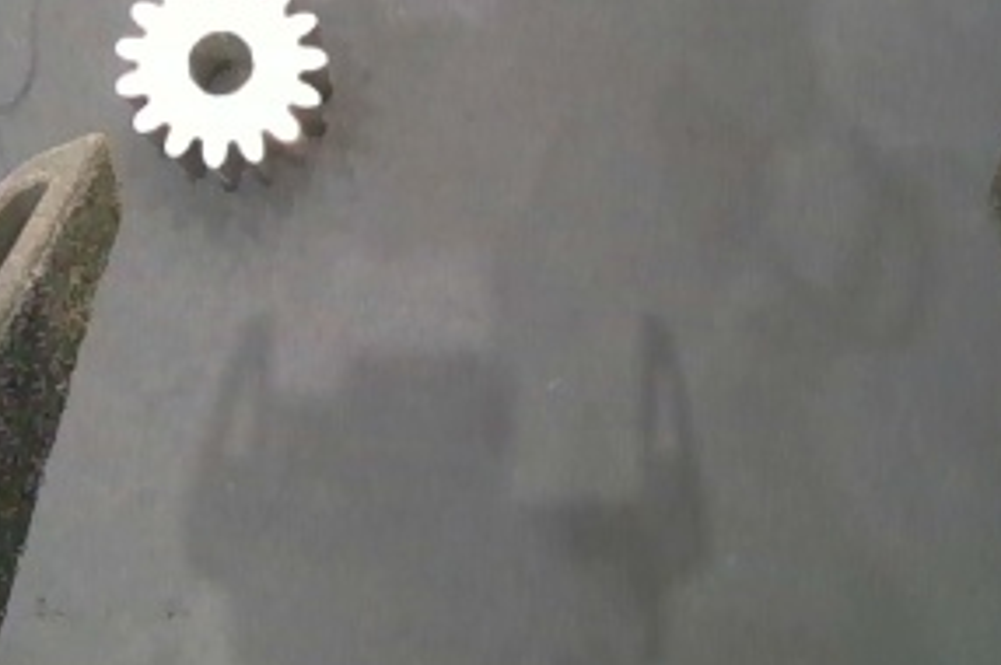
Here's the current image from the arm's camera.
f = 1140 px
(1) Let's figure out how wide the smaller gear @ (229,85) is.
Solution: 1.9 inches
